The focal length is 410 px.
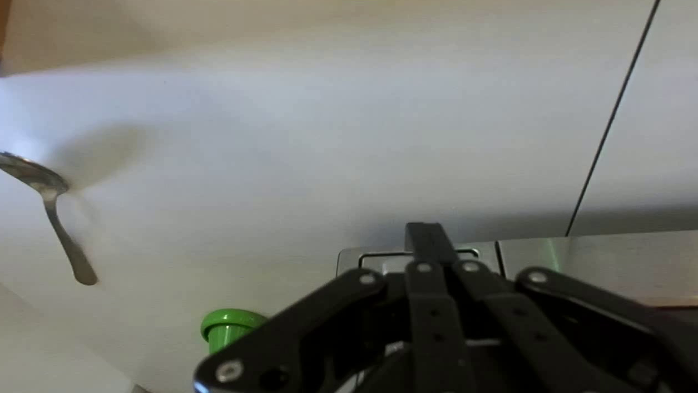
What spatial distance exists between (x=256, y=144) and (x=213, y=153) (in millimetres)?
27

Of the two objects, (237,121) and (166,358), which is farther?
(166,358)

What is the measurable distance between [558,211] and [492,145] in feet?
0.220

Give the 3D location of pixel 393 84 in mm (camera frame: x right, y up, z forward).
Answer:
(21, 51, 188)

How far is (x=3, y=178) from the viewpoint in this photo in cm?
26.2

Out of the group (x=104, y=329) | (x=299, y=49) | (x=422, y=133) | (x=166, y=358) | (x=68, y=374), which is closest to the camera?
(x=299, y=49)

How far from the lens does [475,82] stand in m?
0.184

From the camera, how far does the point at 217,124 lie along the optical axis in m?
0.214

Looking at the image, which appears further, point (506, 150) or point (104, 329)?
point (104, 329)

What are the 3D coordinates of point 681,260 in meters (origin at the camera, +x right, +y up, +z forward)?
(0.161, -0.031, 0.196)

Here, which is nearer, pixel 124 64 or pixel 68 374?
pixel 124 64

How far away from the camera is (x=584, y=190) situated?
22.5 cm

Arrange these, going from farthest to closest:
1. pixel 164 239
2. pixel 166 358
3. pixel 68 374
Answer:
pixel 68 374 → pixel 166 358 → pixel 164 239

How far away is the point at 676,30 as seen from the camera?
0.527ft

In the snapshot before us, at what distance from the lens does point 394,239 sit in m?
0.270

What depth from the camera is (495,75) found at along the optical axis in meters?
0.181

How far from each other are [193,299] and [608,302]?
0.324m

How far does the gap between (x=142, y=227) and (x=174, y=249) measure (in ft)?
0.090

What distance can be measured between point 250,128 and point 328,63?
57 mm

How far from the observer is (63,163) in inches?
9.68

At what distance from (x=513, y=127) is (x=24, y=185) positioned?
297 millimetres

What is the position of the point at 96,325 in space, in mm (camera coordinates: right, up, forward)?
(-251, -129, 408)

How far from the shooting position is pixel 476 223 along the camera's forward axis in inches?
9.90
